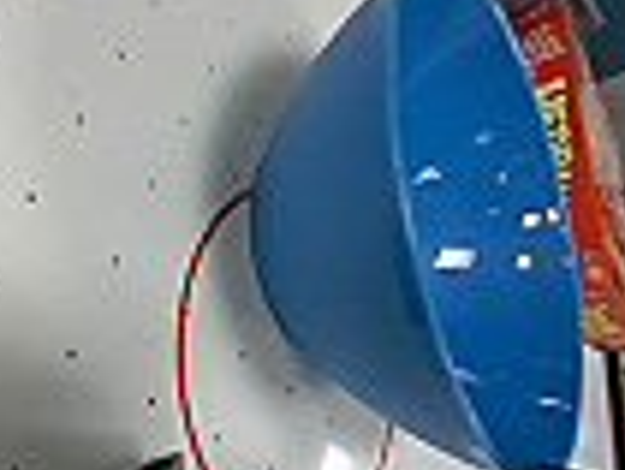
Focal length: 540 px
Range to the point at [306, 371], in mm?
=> 186 mm.
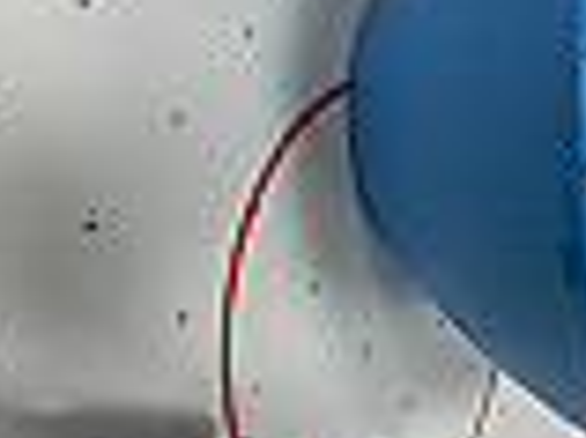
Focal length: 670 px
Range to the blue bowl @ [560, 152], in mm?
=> 99 mm.
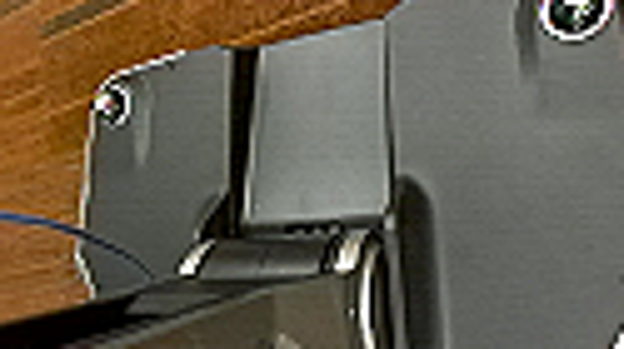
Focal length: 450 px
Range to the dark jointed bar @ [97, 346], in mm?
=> 159 mm.
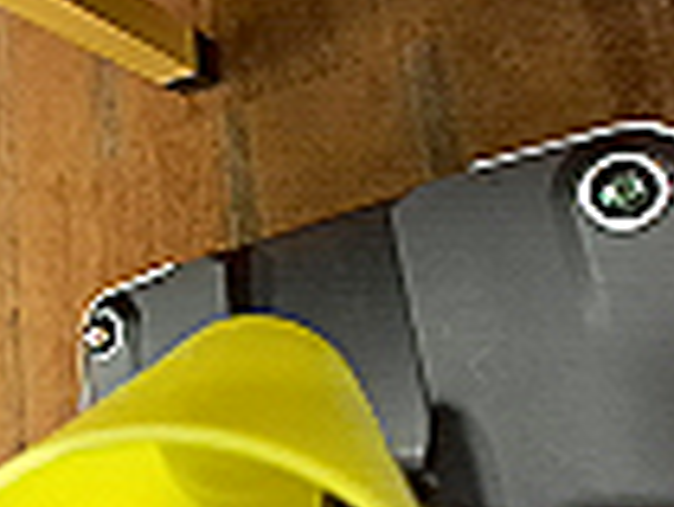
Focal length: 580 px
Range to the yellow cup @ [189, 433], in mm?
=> 97 mm.
